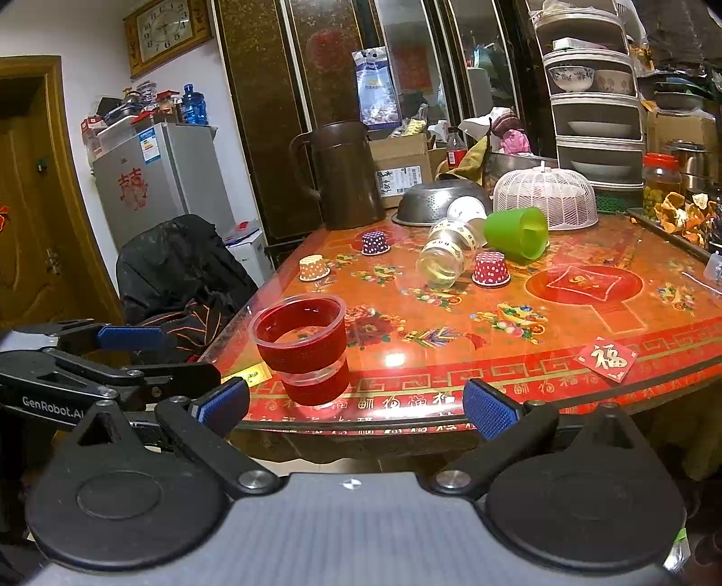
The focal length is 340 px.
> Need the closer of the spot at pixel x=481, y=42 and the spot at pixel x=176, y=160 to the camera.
the spot at pixel x=481, y=42
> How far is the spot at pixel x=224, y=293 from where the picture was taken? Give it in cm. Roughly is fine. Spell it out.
one hundred nineteen centimetres
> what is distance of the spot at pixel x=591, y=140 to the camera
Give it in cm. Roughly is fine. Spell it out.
fifty-two centimetres
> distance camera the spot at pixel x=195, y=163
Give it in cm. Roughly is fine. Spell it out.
one hundred fifty-one centimetres
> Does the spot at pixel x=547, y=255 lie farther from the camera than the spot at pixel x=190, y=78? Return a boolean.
false
